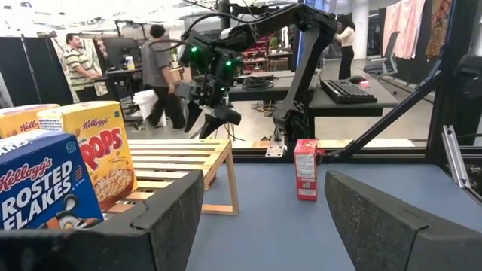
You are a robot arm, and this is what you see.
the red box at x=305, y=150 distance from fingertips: 408 mm
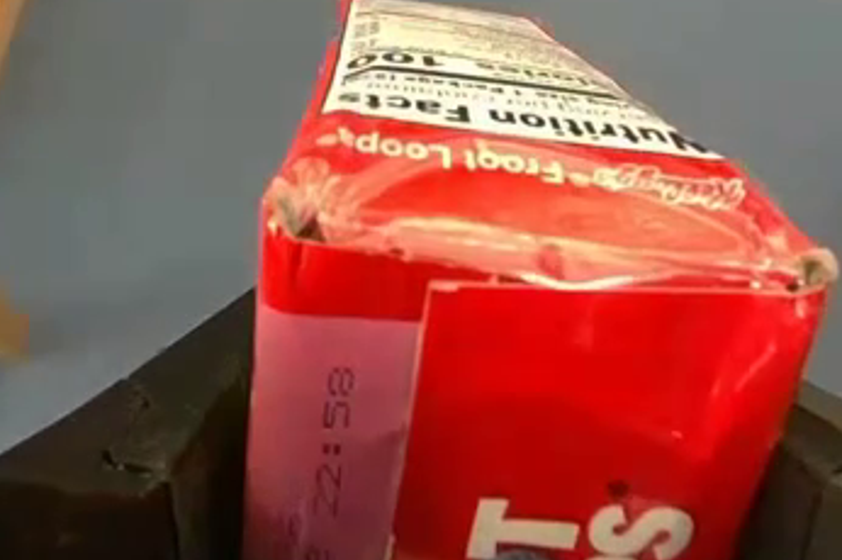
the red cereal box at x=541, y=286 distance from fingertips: 52 mm
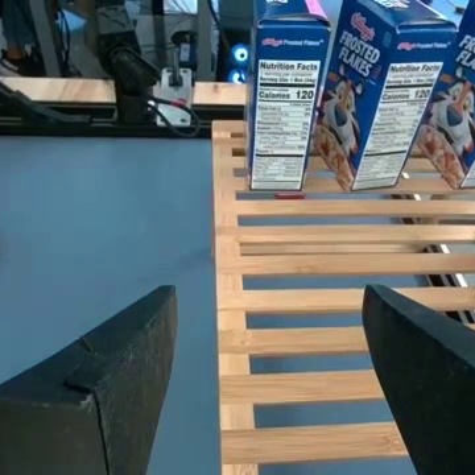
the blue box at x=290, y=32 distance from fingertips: 185 mm
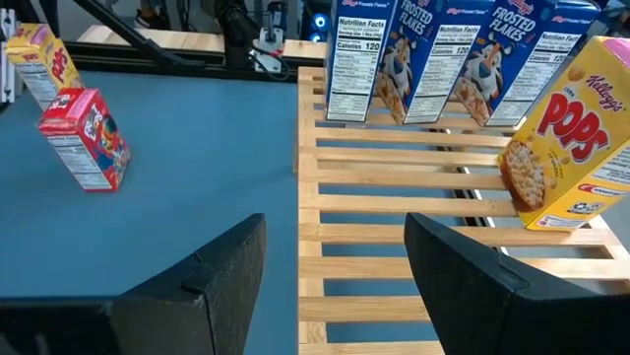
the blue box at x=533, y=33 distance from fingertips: 272 mm
